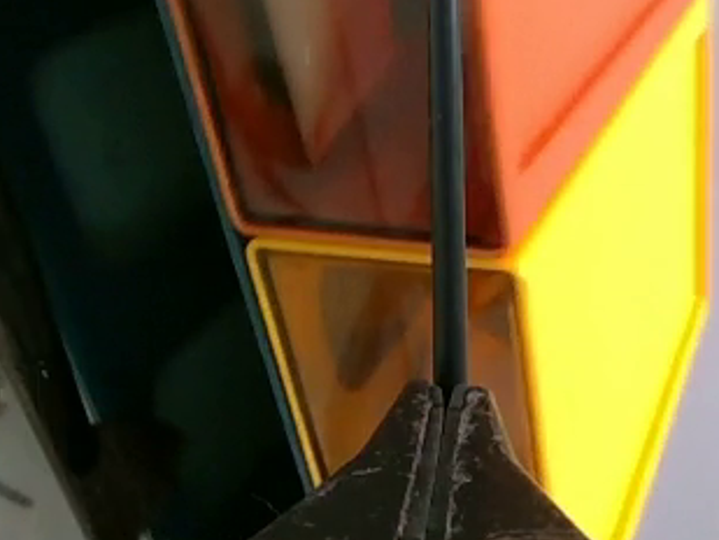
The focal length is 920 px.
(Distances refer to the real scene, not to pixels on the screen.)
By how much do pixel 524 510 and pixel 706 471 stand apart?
0.726 meters

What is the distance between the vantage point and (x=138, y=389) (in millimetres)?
298

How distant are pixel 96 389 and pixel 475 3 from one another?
0.177 meters

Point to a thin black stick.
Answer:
(443, 136)

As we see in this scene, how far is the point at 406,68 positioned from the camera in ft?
0.590

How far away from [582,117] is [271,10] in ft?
0.272

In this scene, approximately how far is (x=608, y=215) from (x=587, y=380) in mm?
47

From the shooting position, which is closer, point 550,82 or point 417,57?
point 417,57

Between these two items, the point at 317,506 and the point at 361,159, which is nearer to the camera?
the point at 317,506

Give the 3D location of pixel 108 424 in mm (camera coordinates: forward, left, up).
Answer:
(291, 76, -48)

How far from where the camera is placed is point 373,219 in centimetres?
20.4

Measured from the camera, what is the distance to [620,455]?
0.999ft

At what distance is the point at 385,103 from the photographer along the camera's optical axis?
18.7cm

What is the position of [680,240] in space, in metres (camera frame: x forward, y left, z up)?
(0.368, -0.134, 0.012)

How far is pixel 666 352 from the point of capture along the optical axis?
0.364 m

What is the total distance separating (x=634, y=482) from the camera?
0.329 meters

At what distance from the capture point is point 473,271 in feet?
0.645

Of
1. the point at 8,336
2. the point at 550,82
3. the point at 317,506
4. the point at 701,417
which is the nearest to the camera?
the point at 317,506
